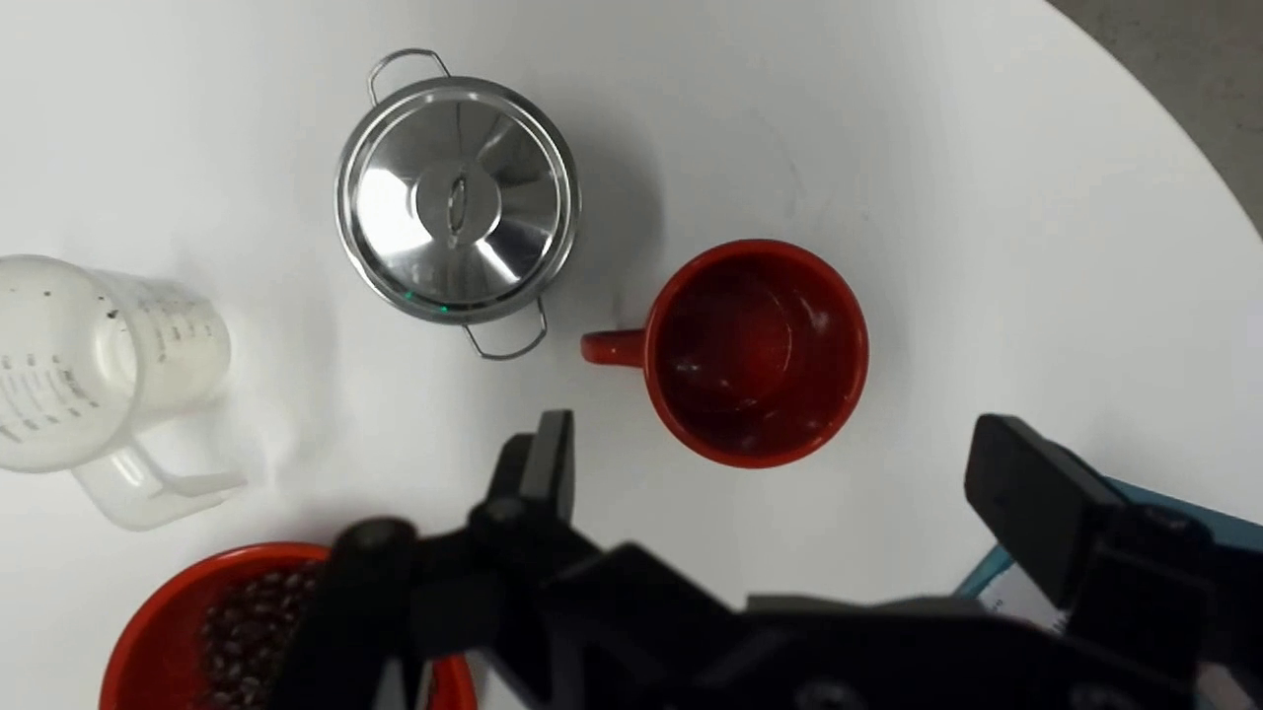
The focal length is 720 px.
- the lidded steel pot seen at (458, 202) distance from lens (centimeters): 29.3
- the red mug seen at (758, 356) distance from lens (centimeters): 36.4
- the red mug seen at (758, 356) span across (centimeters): 9.0
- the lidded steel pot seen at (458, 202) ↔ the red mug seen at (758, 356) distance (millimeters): 164
